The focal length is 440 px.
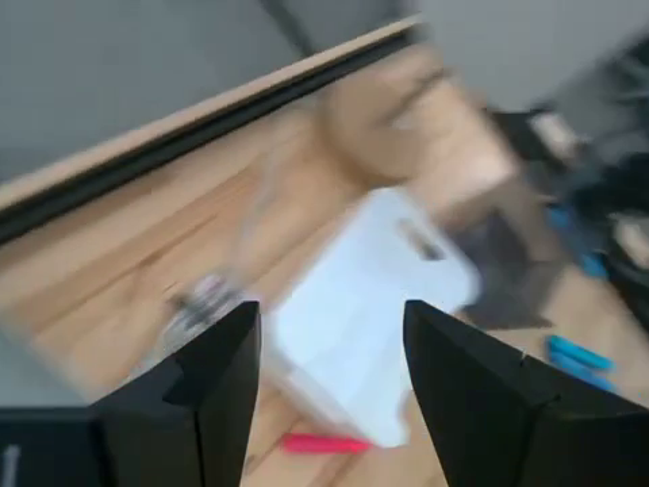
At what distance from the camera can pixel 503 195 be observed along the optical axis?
24.79 inches

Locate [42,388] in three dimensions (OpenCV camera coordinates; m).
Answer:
(-0.192, 0.099, 0.283)

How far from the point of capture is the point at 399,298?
37.4cm

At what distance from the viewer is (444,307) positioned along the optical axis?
1.316 feet

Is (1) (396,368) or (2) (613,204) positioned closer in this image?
(1) (396,368)

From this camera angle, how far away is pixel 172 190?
384mm

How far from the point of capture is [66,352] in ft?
0.980

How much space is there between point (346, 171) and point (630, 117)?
137.34 inches

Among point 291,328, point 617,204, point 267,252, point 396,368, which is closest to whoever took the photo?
point 291,328

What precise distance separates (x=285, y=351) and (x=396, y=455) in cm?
18.9

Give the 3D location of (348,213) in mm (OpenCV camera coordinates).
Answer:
(25, -33, 478)

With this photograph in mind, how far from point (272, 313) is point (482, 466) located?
0.804ft

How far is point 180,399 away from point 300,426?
1.116 feet

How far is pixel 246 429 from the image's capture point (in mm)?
88

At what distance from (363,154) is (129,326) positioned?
0.291 meters

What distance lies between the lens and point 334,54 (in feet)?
1.767

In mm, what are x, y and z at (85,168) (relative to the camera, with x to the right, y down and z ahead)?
(-191, -60, 336)

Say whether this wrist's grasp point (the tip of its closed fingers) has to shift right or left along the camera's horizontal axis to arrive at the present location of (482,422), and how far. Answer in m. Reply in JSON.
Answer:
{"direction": "right", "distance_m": 0.023}

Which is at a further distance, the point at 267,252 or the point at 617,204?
the point at 617,204

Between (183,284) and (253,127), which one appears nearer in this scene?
(183,284)

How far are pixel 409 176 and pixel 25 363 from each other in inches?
15.93

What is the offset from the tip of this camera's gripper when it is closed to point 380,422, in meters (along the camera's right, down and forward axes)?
(0.038, 0.112, 0.213)

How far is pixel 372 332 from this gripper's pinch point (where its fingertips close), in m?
0.245

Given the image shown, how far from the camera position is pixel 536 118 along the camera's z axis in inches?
28.74

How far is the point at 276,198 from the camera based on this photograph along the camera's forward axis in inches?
17.20

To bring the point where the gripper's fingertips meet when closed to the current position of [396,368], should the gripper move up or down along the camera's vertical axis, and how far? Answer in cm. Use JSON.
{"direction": "down", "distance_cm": 8.0}

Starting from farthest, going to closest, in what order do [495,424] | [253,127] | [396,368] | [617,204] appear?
[617,204] → [253,127] → [396,368] → [495,424]
